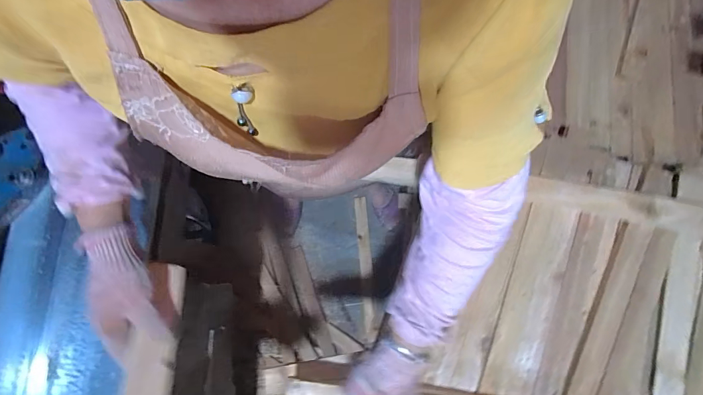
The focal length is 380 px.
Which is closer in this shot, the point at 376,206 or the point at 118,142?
the point at 118,142

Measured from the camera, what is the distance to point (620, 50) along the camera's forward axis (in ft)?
2.558

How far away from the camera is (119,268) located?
423mm

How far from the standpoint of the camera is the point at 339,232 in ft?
4.439

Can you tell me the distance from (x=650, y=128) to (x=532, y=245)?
1.178 ft

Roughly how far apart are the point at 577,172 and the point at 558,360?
0.315 m

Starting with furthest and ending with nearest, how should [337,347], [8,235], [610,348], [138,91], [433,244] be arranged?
[337,347]
[610,348]
[8,235]
[433,244]
[138,91]

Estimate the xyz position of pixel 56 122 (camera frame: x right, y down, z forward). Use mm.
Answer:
(-313, -80, 405)

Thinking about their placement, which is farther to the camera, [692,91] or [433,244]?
[692,91]

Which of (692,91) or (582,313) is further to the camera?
(692,91)

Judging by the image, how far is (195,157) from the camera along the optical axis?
0.339 m

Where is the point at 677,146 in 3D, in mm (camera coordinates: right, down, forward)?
(622, -98, 729)

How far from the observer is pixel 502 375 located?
609 mm

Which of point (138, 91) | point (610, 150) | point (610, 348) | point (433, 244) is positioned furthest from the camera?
point (610, 150)

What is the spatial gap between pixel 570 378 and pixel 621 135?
460 millimetres

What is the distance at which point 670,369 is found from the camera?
62.9cm

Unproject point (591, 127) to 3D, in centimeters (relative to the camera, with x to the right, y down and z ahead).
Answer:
(46.5, -13.6, 74.0)

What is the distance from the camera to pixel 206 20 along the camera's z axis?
22.4 centimetres

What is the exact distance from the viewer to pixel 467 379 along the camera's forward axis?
1.991 feet

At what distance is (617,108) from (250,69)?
0.787m

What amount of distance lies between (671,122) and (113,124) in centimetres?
95.0

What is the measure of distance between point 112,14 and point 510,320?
643 millimetres

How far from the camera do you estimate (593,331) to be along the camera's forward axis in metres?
0.618
